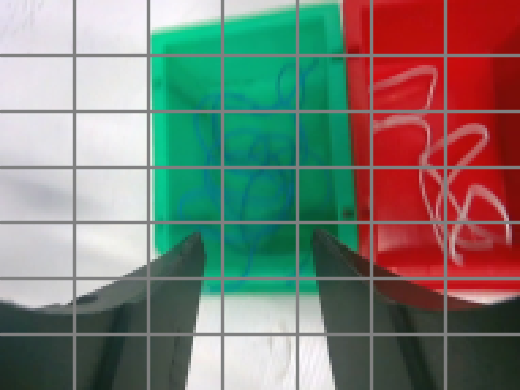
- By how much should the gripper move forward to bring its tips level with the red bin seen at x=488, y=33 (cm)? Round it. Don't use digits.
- thirteen centimetres
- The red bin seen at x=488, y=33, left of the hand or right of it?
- right
